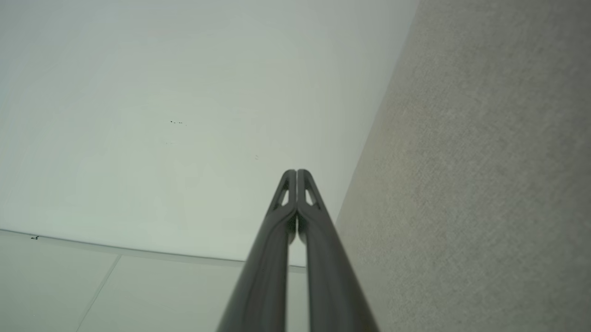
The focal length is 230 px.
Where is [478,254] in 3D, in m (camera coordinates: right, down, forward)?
(0.135, 0.067, 0.161)

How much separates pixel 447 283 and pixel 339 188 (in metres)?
0.581

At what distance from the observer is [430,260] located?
20.5cm

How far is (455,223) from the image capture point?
18.3 centimetres

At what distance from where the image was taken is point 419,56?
26.8cm

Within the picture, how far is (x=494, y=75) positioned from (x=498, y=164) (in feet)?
0.222

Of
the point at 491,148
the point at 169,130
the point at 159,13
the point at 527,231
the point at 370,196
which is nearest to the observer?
the point at 527,231

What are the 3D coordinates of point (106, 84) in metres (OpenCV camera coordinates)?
(-0.483, -0.204, 0.564)

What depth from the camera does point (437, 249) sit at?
19.9cm

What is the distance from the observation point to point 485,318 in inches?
5.89

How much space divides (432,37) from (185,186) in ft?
2.366

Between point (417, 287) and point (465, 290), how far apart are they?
5.9 centimetres

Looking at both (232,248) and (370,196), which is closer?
(370,196)

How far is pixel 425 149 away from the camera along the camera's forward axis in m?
0.232

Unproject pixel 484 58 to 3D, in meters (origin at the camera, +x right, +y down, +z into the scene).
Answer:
(0.151, -0.084, 0.174)

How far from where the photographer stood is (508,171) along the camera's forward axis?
146 millimetres

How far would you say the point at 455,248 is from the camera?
0.181 m

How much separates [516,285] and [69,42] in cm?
84.9

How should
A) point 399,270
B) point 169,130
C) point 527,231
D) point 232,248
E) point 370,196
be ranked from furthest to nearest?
point 232,248 > point 169,130 > point 370,196 > point 399,270 > point 527,231

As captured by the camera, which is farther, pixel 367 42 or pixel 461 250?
pixel 367 42

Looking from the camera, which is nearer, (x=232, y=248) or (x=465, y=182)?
(x=465, y=182)

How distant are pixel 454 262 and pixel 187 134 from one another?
25.34 inches

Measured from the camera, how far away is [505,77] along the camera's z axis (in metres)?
0.154
